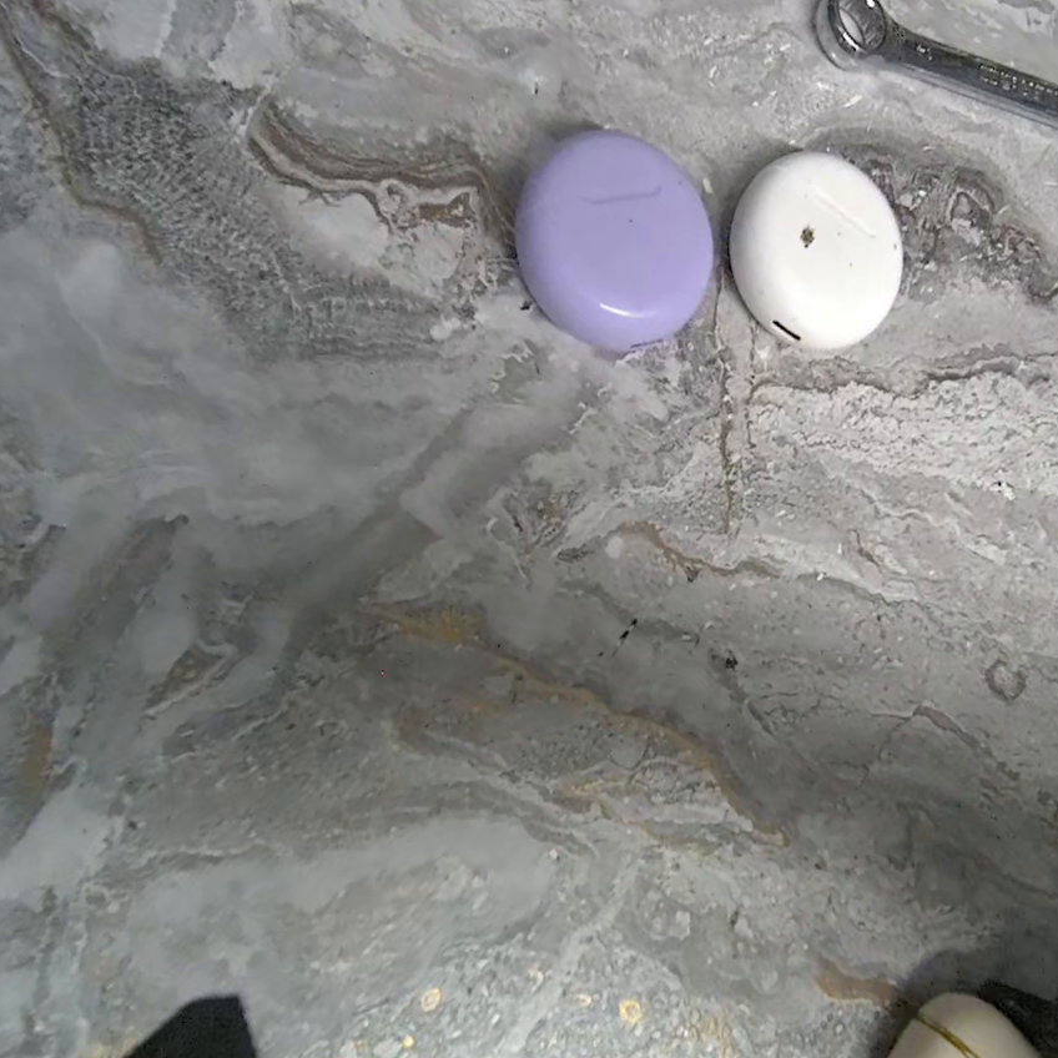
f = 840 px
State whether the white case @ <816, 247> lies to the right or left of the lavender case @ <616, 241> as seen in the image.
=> right
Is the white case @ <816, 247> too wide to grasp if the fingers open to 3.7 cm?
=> Yes
